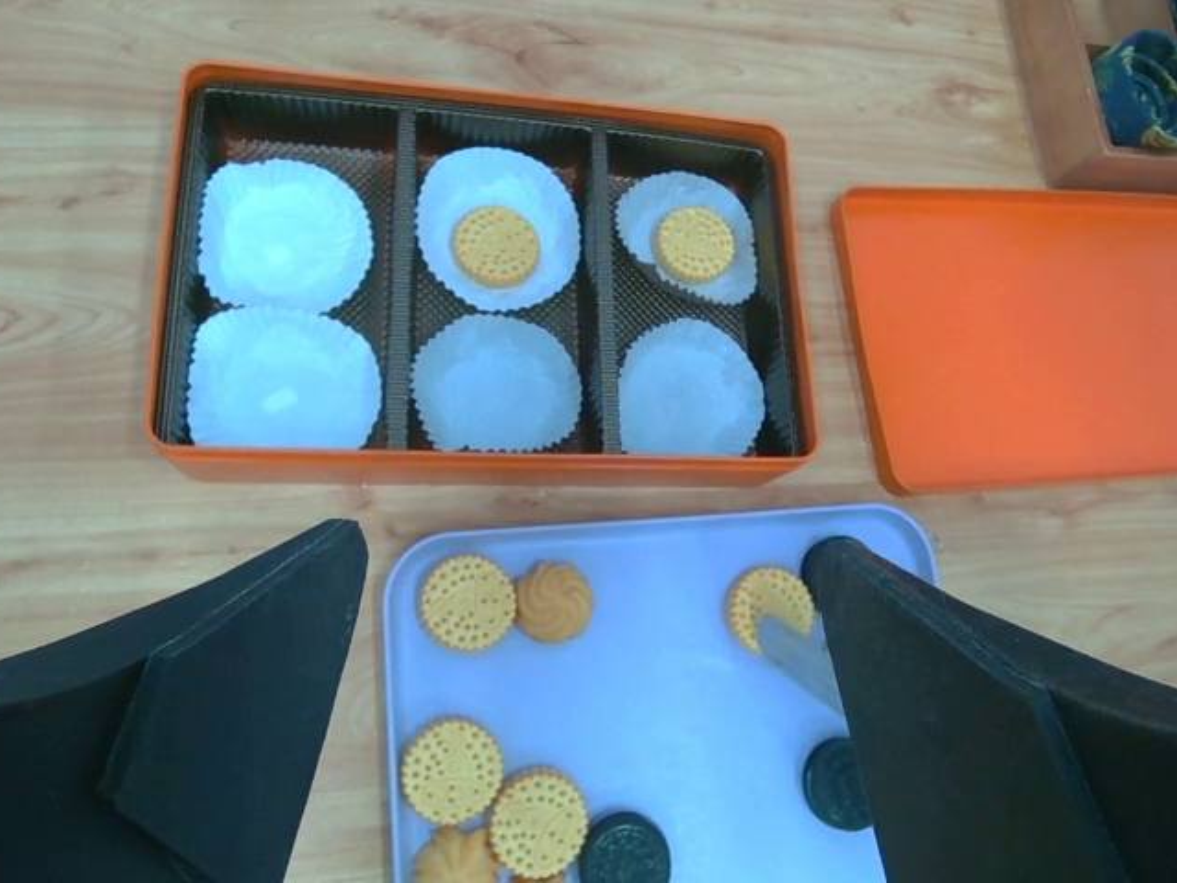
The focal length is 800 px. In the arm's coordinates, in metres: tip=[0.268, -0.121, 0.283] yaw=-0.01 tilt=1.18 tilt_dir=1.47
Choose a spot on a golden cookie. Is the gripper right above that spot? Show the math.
Golden cookie: at (449, 768)
Spot straight below the gripper: (478, 637)
Error right in the picture ~ -0.009 m
Error up in the picture ~ -0.060 m
Picture right, in the arm's axes = (cos(yaw), sin(yaw)) = (cos(-0.01), sin(-0.01)) = (1.000, -0.010)
Picture up, in the arm's axes = (-sin(yaw), cos(yaw)) = (0.010, 1.000)
Move = error right * picture right + error up * picture up = -0.009 * (1.000, -0.010) + (-0.060) * (0.010, 1.000) = (-0.010, -0.060) m
New position = tip + move = (0.268, -0.121) + (-0.010, -0.060) = (0.258, -0.181) m
Distance to move = sqrt((-0.010)**2 + (-0.060)**2) = 0.061 m
Lined up (within 0.02 m)? 0.061 >= 0.02, so no
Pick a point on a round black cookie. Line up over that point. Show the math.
Round black cookie: at (618, 837)
Spot straight below the gripper: (478, 637)
Error right in the picture ~ 0.073 m
Error up in the picture ~ -0.091 m
Picture right, in the arm's axes = (cos(yaw), sin(yaw)) = (cos(-0.01), sin(-0.01)) = (1.000, -0.010)
Picture up, in the arm's axes = (-sin(yaw), cos(yaw)) = (0.010, 1.000)
Move = error right * picture right + error up * picture up = 0.073 * (1.000, -0.010) + (-0.091) * (0.010, 1.000) = (0.072, -0.092) m
New position = tip + move = (0.268, -0.121) + (0.072, -0.092) = (0.340, -0.213) m
Distance to move = sqrt(0.072**2 + (-0.092)**2) = 0.117 m
Lined up to begin with (within 0.02 m)? 0.117 >= 0.02, so no
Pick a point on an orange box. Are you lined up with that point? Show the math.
Orange box: at (374, 127)
Spot straight below the gripper: (478, 637)
Error right in the picture ~ -0.075 m
Error up in the picture ~ 0.262 m
Picture right, in the arm's axes = (cos(yaw), sin(yaw)) = (cos(-0.01), sin(-0.01)) = (1.000, -0.010)
Picture up, in the arm's axes = (-sin(yaw), cos(yaw)) = (0.010, 1.000)
Move = error right * picture right + error up * picture up = -0.075 * (1.000, -0.010) + 0.262 * (0.010, 1.000) = (-0.072, 0.263) m
New position = tip + move = (0.268, -0.121) + (-0.072, 0.263) = (0.196, 0.142) m
Distance to move = sqrt((-0.072)**2 + 0.263**2) = 0.273 m
Lined up (within 0.02 m)? 0.273 >= 0.02, so no
